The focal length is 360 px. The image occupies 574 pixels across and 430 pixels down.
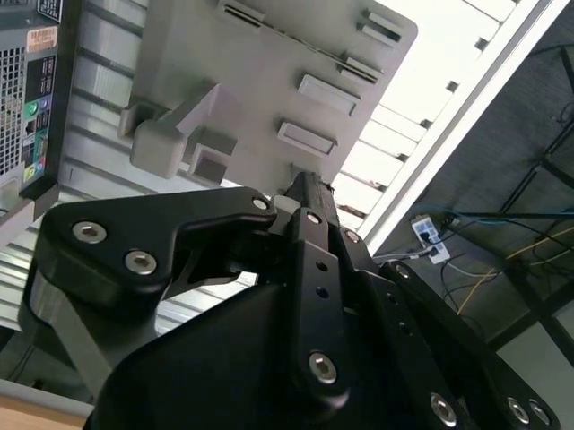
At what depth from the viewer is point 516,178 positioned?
125.8 cm

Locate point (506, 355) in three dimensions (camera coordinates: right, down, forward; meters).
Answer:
(1.016, 0.655, 1.617)

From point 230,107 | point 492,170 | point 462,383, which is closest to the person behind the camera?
point 462,383

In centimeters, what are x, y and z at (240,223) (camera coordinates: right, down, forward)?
(-1.3, 0.3, 10.4)

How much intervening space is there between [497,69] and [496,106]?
97.1cm

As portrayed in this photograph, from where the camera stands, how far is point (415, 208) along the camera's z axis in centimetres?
133.8

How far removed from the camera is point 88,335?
0.214ft

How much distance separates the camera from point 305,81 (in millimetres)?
313

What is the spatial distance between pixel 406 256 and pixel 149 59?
4.346 ft

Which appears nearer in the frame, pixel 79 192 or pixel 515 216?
pixel 79 192

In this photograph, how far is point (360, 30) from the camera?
29.8 centimetres

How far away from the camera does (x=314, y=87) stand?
31.6cm

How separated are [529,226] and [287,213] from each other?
1.478m

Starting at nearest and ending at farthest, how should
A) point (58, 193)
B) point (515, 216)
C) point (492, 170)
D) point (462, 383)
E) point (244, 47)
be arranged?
point (462, 383)
point (244, 47)
point (58, 193)
point (515, 216)
point (492, 170)

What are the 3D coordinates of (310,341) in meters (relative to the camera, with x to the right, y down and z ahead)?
(0.005, 0.025, 0.068)

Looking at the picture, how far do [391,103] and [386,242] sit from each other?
116.6 cm

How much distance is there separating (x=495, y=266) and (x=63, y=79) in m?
1.539

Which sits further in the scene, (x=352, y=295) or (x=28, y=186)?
(x=28, y=186)

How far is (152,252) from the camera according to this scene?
0.247ft

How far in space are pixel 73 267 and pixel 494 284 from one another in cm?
174.1

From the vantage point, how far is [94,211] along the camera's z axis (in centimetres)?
7.7

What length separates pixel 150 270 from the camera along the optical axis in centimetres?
7.1
